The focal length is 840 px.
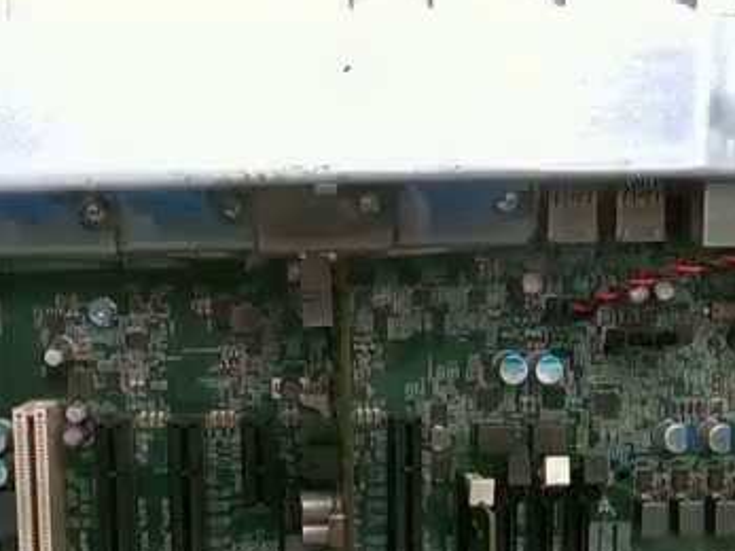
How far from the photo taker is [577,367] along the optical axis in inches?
9.41

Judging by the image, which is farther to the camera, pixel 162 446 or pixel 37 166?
pixel 162 446

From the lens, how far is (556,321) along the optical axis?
0.781 ft

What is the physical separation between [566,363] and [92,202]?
0.511 ft

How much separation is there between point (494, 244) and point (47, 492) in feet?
0.49

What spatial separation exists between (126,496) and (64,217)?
128mm

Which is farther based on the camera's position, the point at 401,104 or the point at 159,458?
the point at 159,458

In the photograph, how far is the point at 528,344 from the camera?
0.24 m

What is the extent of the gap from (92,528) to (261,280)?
0.09 meters

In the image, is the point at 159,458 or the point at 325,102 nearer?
the point at 325,102

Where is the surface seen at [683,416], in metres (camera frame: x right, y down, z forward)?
(0.089, 0.040, 0.241)

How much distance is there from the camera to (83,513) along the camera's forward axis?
0.23m

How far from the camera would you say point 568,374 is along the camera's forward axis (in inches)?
9.37

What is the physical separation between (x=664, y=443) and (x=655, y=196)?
68 millimetres

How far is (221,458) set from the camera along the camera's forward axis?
0.23 m

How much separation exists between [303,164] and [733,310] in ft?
0.62

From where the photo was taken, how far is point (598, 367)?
0.24 m

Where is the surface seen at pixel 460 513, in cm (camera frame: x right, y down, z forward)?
(2.6, 6.7, 23.4)

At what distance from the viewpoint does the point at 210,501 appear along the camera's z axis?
0.758 ft

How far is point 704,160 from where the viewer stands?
8.8cm

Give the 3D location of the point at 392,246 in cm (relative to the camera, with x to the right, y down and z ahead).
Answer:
(0.4, -0.4, 12.9)
